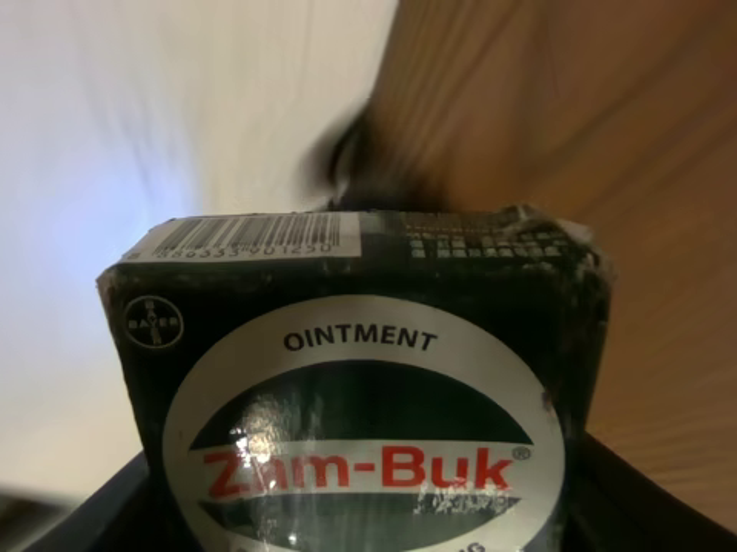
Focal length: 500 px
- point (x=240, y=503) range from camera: 7 centimetres.
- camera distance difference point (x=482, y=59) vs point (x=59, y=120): 6 centimetres.
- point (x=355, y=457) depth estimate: 7 centimetres.
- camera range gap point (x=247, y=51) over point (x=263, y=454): 14 centimetres.
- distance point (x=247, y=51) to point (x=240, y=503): 19 centimetres.
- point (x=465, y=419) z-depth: 6 centimetres.
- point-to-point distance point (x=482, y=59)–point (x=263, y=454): 21 centimetres.
